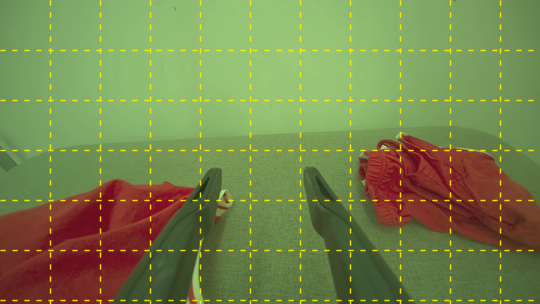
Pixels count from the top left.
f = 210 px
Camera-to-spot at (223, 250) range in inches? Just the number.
8.0
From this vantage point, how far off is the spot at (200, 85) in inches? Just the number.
20.4
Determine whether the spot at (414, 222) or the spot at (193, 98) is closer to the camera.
spot at (414, 222)
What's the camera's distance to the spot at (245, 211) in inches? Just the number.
9.5
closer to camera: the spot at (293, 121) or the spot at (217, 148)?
spot at (217, 148)
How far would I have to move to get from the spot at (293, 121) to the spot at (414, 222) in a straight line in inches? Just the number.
14.8
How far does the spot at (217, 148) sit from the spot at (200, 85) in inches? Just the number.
9.1
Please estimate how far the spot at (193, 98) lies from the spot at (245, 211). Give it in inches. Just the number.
15.8
